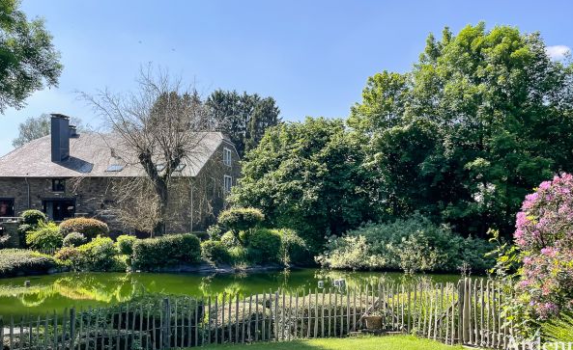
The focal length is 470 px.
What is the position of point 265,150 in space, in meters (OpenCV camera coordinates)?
(-1.58, -1.79, 35.09)

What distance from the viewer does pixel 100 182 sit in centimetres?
3638

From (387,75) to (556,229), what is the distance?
24263mm

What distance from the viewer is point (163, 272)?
2649 centimetres

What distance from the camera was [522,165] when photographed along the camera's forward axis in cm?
2511

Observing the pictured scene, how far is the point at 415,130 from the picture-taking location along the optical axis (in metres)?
28.9

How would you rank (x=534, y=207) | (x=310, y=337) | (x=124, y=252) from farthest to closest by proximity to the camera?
1. (x=124, y=252)
2. (x=310, y=337)
3. (x=534, y=207)

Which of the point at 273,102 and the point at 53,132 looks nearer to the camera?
the point at 53,132

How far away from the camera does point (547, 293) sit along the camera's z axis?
7427 millimetres

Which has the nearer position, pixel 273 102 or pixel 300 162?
pixel 300 162

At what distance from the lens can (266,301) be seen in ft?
37.0

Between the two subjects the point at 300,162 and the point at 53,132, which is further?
the point at 53,132

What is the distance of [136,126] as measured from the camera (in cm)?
2797

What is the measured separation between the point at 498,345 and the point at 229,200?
87.9ft

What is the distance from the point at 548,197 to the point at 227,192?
3194 centimetres

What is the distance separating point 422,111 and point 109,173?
76.0ft

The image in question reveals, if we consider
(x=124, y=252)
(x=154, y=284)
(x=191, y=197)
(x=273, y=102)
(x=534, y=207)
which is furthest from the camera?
(x=273, y=102)

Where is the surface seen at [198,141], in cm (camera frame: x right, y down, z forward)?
(-521, -200, 2800)

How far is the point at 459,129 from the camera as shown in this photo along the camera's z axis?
27872 millimetres

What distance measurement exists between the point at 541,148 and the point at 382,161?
8.89 metres

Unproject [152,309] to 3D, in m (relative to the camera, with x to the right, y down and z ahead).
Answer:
(-2.72, 2.72, 9.51)

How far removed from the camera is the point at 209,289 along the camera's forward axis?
20289 mm

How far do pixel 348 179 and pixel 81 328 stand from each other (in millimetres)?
24130
